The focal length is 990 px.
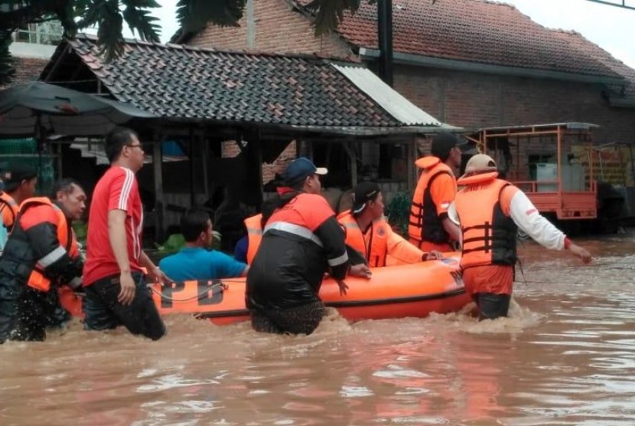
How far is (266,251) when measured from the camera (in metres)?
6.71

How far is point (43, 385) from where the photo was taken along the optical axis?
566cm

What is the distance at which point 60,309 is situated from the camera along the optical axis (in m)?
7.01

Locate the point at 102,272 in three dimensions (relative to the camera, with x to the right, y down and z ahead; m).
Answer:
(-1.37, 0.38, 6.34)

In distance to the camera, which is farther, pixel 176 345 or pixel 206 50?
pixel 206 50

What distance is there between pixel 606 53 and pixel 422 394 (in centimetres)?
2788

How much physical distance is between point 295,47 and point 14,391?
57.9 feet

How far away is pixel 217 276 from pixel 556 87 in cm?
2032

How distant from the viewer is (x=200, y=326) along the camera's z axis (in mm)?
7367

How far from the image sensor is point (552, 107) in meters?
26.3

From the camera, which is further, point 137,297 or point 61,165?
point 61,165

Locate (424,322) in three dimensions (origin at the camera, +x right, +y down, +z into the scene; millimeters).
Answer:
(848, 860, 7840)

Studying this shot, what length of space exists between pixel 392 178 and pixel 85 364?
14.8m

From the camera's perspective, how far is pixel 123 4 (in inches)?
115

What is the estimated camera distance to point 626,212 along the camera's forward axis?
76.0 ft

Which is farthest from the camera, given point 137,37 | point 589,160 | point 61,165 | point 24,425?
point 589,160

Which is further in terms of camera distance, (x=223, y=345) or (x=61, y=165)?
(x=61, y=165)

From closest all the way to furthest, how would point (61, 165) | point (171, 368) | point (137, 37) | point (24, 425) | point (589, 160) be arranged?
point (137, 37), point (24, 425), point (171, 368), point (61, 165), point (589, 160)

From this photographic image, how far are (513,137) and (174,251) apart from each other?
11.8m

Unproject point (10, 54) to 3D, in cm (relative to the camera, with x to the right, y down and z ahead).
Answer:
(-131, -68, 423)

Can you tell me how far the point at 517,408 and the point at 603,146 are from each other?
21.0 m

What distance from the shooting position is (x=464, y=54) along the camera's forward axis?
23844 millimetres

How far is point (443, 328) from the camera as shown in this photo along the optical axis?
299 inches
